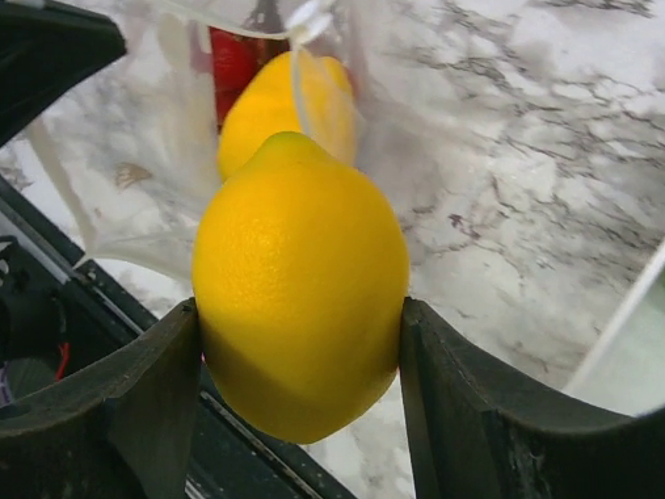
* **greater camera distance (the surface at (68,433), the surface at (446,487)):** The surface at (446,487).
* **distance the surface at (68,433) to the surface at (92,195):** 484 millimeters.
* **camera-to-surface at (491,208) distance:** 345 millimeters.
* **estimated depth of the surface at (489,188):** 346 millimeters.
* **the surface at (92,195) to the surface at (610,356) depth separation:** 186 millimeters.
